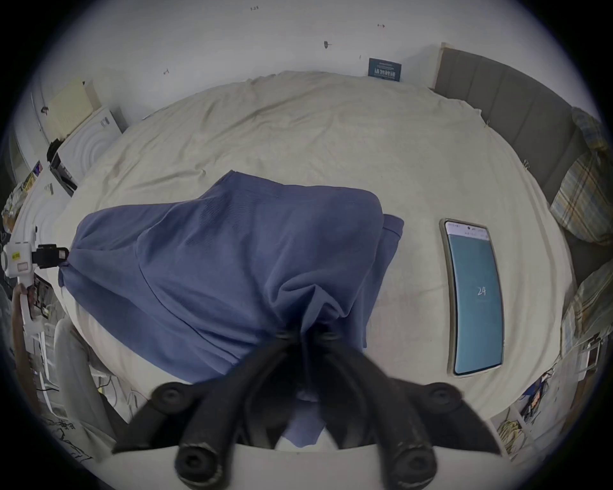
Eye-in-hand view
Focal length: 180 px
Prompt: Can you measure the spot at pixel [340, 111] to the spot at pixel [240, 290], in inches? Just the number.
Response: 13.8

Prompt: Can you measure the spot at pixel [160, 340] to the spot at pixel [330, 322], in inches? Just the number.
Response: 6.9

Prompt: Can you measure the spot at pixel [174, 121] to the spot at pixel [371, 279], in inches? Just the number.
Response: 28.8

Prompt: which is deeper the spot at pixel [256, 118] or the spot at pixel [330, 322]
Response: spot at pixel [256, 118]

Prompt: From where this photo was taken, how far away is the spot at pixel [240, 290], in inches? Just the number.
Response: 5.3

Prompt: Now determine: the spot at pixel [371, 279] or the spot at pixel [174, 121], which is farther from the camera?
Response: spot at pixel [174, 121]

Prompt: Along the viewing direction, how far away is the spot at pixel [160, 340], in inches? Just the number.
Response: 5.1

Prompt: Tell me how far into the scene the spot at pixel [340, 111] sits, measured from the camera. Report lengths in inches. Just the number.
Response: 11.3

